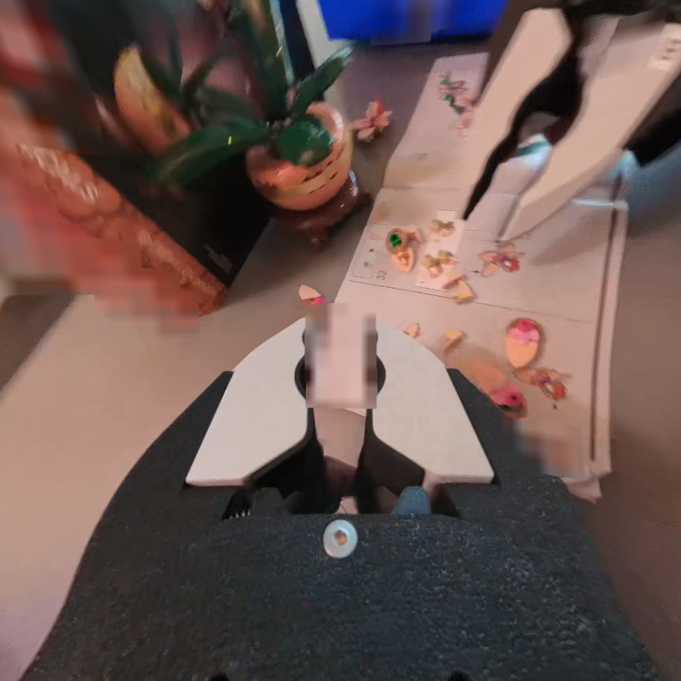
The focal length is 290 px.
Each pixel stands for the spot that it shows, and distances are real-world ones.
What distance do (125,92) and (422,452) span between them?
0.233 m

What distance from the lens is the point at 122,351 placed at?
0.872 feet

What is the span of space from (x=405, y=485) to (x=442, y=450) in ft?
0.040

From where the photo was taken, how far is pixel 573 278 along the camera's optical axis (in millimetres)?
188

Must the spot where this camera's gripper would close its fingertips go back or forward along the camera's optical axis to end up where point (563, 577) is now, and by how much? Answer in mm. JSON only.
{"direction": "back", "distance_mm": 96}

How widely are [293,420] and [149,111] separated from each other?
21.0 centimetres

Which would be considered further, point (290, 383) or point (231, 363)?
point (231, 363)

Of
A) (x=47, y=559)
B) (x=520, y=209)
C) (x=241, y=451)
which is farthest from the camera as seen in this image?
(x=47, y=559)

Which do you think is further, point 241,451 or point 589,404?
point 589,404

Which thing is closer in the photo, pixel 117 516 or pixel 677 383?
pixel 117 516

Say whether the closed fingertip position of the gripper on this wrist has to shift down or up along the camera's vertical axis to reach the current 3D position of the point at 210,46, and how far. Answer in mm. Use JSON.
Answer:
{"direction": "up", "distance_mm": 188}

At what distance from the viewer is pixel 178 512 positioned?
58 mm

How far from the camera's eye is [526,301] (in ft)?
0.623

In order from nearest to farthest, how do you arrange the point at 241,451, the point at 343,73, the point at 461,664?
the point at 461,664 < the point at 241,451 < the point at 343,73

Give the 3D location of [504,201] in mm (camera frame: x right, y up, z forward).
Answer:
(128, 109, 223)

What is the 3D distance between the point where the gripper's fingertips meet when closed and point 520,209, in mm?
112

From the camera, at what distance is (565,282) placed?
18.8 cm

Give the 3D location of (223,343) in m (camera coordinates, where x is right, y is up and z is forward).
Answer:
(-0.098, -0.003, 0.240)

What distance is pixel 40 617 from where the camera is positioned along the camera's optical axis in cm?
18.8

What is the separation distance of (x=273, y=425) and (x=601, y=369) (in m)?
0.190

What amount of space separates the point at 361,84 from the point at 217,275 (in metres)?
0.291

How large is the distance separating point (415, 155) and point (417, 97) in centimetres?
9.3

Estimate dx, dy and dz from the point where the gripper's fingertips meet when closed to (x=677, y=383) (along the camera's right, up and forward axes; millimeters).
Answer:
(181, -32, 9)

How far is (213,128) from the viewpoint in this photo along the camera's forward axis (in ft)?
0.575

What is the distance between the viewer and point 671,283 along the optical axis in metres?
0.172

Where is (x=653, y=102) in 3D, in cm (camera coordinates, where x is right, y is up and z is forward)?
(12.7, 9.7, 11.6)

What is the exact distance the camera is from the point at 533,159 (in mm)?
231
